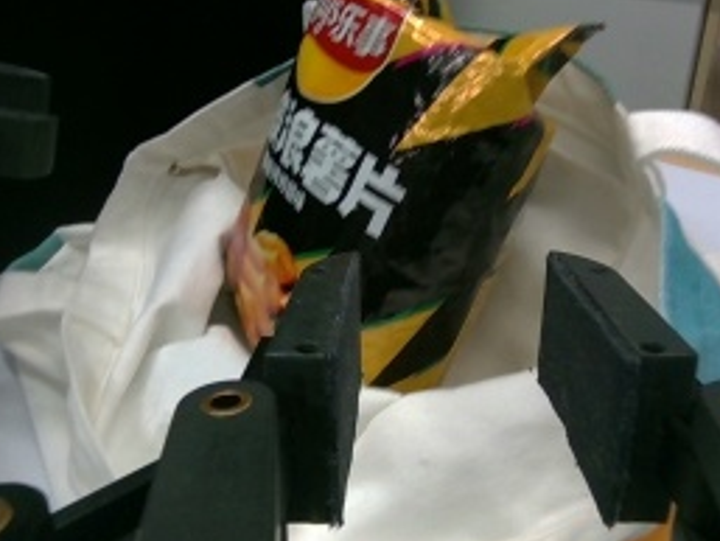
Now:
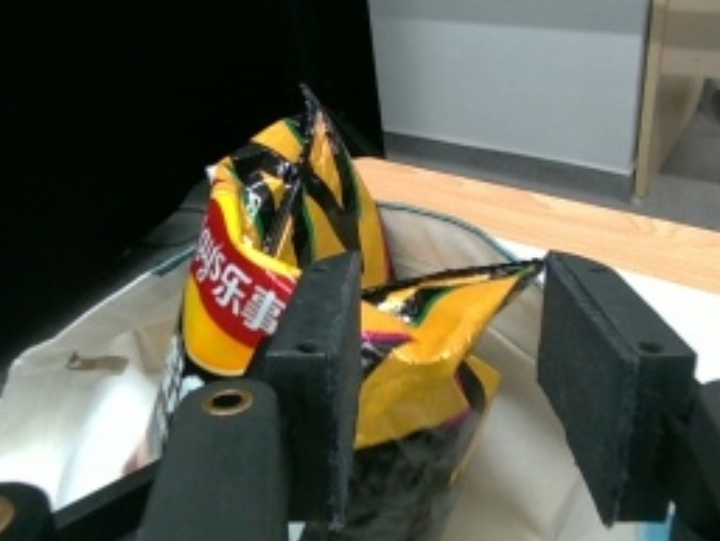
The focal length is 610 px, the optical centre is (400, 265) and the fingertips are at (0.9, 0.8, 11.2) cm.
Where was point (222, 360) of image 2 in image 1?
[333, 88]
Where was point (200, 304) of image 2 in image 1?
[316, 47]
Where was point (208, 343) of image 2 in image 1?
[321, 77]
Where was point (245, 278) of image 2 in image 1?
[361, 12]
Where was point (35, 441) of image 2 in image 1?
[136, 234]
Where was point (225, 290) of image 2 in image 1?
[341, 27]
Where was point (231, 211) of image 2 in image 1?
out of view
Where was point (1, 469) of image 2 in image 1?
[109, 252]
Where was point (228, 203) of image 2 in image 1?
out of view
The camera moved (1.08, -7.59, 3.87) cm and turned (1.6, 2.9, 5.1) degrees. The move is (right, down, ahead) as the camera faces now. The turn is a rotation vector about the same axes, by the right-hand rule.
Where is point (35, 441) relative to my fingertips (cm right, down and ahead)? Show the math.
Same point in image 1: (136, 234)
Lens distortion: small
Corrected for the turn = (136, 234) rotated by (-1.6, -2.9, -5.1) degrees = (98, 276)
Shift in y = 276 - 441 = -165 px
Pixels from centre = 276 - 265 = 11 px
Depth = (focal length * move down - pixels from centre * move ahead) / shift = (610 * (-7.59) - 11 * 3.87) / (-165) = (-4629.9 - 42.57) / (-165) = -4672.47 / (-165) = 28.3 cm
Right of the camera: about -17.2 cm
Down from the camera: about 8.3 cm
Offset = (right, down, depth) - fingertips = (-17.2, 8.3, 28.3) - (0.9, 0.8, 11.2) = (-18.1, 7.5, 17.1) cm
Between the fingers? no
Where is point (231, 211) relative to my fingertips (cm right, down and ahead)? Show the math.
Same point in image 1: out of view, so can't triangulate
Depth: about 15.2 cm
Right of the camera = (x - centre x) * depth / focal length = (231 - 400) * 15.2 / 610 = -4.2 cm
Down from the camera = (y - centre y) * depth / focal length = (211 - 265) * 15.2 / 610 = -1.3 cm
Offset = (right, down, depth) - fingertips = (-4.2, -1.3, 15.2) - (0.9, 0.8, 11.2) = (-5.1, -2.1, 4.0) cm
Between the fingers? no
